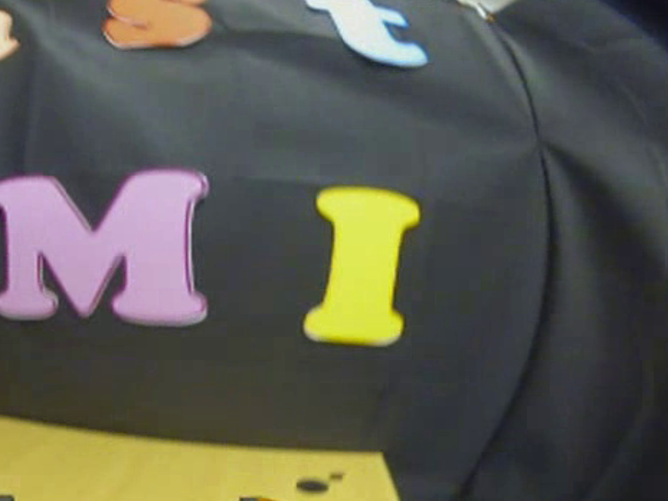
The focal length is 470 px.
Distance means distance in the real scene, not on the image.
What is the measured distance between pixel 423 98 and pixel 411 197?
0.760 ft

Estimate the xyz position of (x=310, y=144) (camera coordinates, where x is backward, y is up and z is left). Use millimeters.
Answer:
(-787, 206, 28)

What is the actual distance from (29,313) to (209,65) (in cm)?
60.7

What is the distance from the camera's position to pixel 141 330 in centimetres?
70.9

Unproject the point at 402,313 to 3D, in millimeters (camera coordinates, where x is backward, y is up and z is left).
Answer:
(-824, -119, -128)

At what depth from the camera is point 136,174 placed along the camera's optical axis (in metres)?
0.702

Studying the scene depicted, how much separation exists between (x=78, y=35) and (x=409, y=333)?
857 millimetres

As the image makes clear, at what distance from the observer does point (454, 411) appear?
2.826 ft

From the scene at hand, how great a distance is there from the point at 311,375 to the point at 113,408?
37.1 cm

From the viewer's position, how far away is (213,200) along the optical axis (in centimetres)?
73.8

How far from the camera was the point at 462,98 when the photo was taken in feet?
2.889

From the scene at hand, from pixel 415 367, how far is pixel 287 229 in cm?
36.9

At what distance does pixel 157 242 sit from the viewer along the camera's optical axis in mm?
714

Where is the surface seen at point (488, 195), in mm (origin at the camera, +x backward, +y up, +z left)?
(-885, 133, -323)

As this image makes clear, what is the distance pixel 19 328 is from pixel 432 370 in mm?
781

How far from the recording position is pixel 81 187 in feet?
2.222

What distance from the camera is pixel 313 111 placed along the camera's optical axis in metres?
0.792

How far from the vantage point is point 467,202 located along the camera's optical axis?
2.850ft
